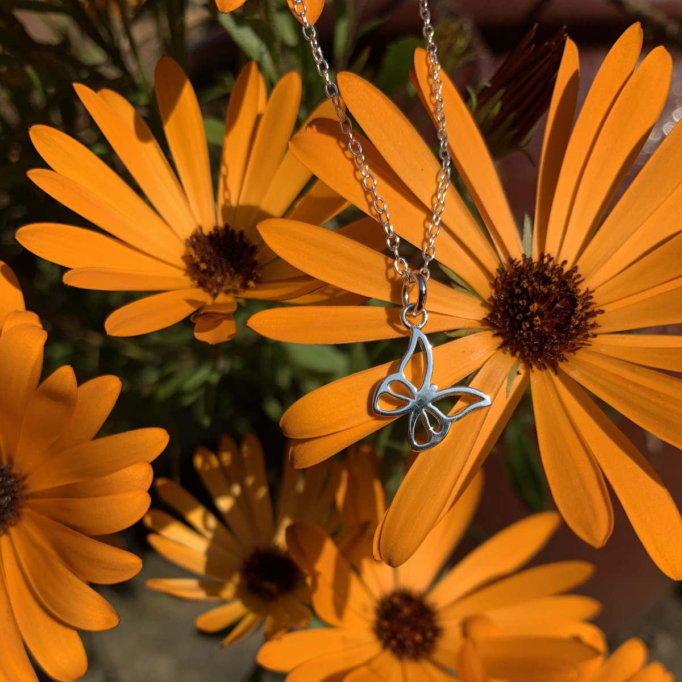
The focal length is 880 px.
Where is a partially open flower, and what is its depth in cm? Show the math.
Pixel: (518, 94)
Edges: (488, 147), (562, 28)
Span in the image = √((562 − 488)² + (147 − 28)²) = 140 px
Physical span ≈ 2.1 cm
Depth = focal length × physical span / span in the image = 880 × 2.1 / 140 = 13.2 cm
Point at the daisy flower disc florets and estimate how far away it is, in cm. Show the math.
Pixel: (541, 311)
Edges: (510, 258), (565, 360)
Span in the image = √((565 − 510)² + (360 − 258)²) = 116 px
Physical span ≈ 1.7 cm
Depth = focal length × physical span / span in the image = 880 × 1.7 / 116 = 12.9 cm
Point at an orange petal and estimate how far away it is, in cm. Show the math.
Pixel: (590, 130)
Edges: (545, 251), (635, 24)
Span in the image = √((635 − 545)² + (251 − 24)²) = 244 px
Physical span ≈ 3.4 cm
Depth = focal length × physical span / span in the image = 880 × 3.4 / 244 = 12.3 cm
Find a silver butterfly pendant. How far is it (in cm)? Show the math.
Pixel: (423, 398)
Edges: (410, 328), (444, 437)
Span in the image = √((444 − 410)² + (437 − 328)²) = 114 px
Physical span ≈ 1.5 cm
Depth = focal length × physical span / span in the image = 880 × 1.5 / 114 = 11.6 cm
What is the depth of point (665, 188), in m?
0.126
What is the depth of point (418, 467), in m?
0.114
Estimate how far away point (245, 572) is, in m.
0.160
